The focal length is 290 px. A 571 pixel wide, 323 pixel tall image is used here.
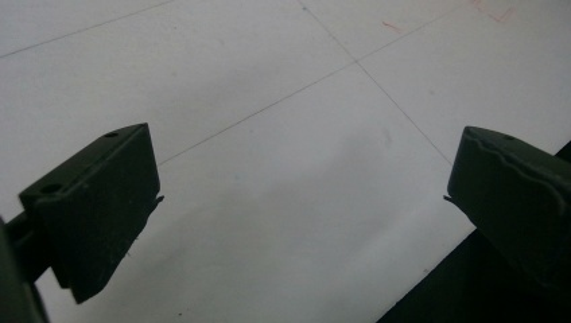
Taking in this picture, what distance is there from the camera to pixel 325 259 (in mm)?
126

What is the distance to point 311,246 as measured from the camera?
12.8 cm

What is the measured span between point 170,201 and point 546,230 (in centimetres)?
12.5

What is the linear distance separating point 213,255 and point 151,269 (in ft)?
0.081

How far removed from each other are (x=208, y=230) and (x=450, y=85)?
0.162m

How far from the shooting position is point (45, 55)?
0.152 meters

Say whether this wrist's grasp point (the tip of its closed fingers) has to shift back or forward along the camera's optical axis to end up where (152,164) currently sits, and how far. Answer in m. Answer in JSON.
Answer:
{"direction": "back", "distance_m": 0.025}

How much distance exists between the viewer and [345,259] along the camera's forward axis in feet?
0.418

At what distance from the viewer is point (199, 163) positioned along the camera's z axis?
0.138 metres

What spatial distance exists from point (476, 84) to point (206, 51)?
164 millimetres

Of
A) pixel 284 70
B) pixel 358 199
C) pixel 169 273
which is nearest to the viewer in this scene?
pixel 169 273

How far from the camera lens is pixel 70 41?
0.157m

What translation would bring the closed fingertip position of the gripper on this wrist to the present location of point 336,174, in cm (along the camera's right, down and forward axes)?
(2.0, 1.1, 3.6)

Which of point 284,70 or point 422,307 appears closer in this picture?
point 422,307

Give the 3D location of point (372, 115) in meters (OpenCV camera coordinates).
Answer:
(0.047, -0.026, 0.160)

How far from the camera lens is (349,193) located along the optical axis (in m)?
0.140

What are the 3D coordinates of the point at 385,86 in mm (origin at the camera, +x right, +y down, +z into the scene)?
(58, -44, 169)

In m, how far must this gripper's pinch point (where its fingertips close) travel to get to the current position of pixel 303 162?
0.037

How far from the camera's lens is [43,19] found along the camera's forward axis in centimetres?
16.0

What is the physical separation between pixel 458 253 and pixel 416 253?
19mm

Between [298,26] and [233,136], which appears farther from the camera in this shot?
[298,26]

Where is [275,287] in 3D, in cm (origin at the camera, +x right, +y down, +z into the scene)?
(-0.4, 5.2, 12.0)

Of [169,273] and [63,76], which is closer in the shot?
[169,273]

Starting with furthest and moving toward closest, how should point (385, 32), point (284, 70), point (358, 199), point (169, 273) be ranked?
1. point (385, 32)
2. point (284, 70)
3. point (358, 199)
4. point (169, 273)

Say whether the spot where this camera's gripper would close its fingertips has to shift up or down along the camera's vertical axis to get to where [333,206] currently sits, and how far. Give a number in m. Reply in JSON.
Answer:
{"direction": "down", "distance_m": 0.026}

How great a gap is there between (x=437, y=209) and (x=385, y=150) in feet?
0.124

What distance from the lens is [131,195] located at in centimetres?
7.3
